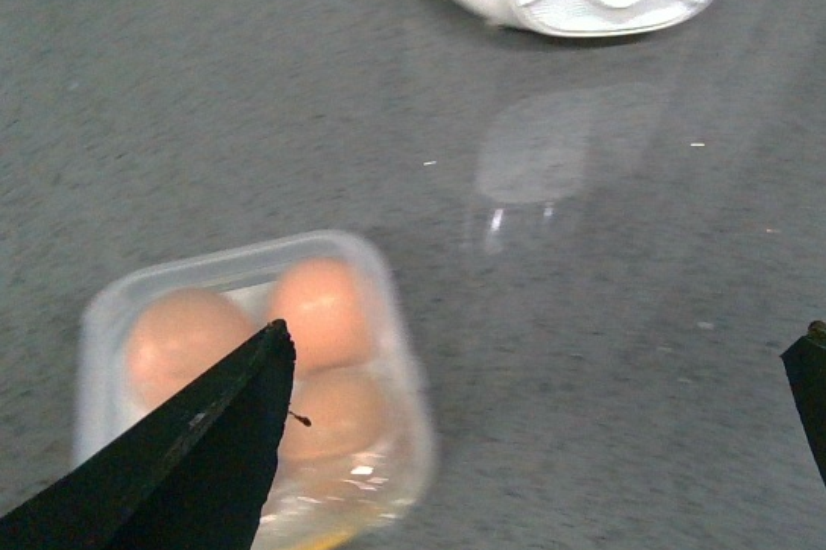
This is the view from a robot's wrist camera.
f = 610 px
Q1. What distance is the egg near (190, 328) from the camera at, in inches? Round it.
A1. 8 inches

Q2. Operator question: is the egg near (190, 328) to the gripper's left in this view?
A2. Yes

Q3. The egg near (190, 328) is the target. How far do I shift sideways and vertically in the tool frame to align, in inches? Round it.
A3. Left 4 inches, down 2 inches

